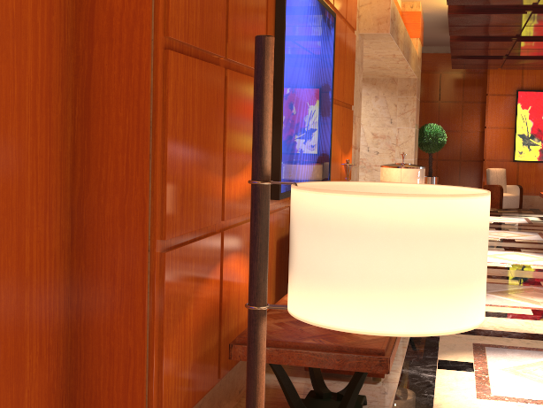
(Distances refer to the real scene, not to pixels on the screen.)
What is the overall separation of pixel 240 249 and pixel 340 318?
317 cm

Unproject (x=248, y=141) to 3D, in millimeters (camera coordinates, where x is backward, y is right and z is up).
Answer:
(-4293, -123, 344)

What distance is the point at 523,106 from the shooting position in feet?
61.7

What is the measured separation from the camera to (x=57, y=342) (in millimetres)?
3074

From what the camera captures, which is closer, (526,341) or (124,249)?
(124,249)

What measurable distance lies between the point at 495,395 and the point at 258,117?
4.00 meters

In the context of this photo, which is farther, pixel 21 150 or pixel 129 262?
pixel 129 262

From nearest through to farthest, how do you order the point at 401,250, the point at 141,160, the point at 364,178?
the point at 401,250 → the point at 141,160 → the point at 364,178

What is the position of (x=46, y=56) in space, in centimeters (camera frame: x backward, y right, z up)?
(-289, -83, 54)

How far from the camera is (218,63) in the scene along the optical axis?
3.77 m

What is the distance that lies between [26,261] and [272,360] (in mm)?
1215

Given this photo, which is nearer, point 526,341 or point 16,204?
point 16,204

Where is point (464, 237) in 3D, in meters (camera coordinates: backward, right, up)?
(-1.07, 0.27, -0.05)

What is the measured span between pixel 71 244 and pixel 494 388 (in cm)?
293

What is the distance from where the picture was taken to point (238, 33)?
399cm

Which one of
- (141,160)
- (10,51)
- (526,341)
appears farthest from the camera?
(526,341)

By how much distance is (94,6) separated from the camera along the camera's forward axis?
3.04 m

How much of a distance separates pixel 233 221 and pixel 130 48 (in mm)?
1370

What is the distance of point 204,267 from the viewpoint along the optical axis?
363 centimetres

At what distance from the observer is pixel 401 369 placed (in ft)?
17.1

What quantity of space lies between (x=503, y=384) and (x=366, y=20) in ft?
16.8

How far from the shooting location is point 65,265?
3108 millimetres

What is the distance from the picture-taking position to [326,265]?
109 centimetres
